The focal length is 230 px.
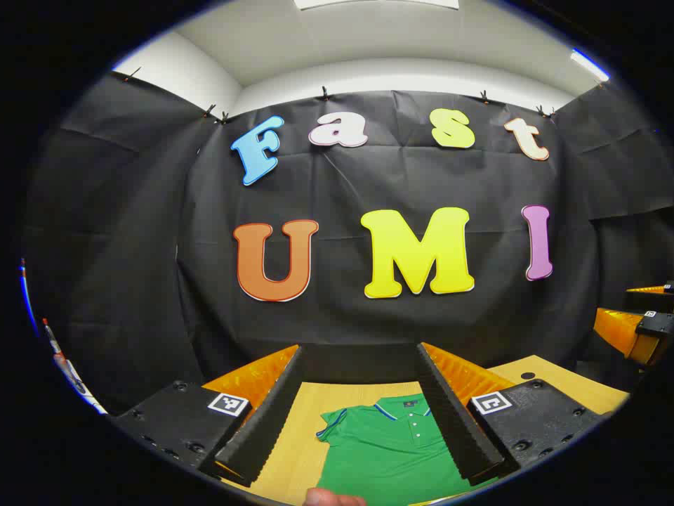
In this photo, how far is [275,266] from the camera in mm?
700

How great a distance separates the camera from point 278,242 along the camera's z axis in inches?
27.99

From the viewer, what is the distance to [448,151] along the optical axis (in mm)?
670

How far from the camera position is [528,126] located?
56.5 centimetres

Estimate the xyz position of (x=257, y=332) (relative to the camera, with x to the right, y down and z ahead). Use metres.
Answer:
(-0.271, 0.295, 0.671)

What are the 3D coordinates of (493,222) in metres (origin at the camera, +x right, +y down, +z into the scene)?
(0.501, -0.117, 0.594)

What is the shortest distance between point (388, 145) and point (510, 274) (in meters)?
0.655

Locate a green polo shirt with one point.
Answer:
(388,453)

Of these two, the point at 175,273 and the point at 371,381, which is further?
the point at 175,273

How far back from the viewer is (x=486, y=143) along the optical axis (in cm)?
64.0

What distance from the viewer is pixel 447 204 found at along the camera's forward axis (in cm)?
63.0

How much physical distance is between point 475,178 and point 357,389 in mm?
885

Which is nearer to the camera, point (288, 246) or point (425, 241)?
point (425, 241)

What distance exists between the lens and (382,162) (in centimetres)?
69.9

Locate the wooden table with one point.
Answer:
(297, 429)

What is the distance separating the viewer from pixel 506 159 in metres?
0.599

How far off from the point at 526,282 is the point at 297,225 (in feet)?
2.619

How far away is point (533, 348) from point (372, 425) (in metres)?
0.668
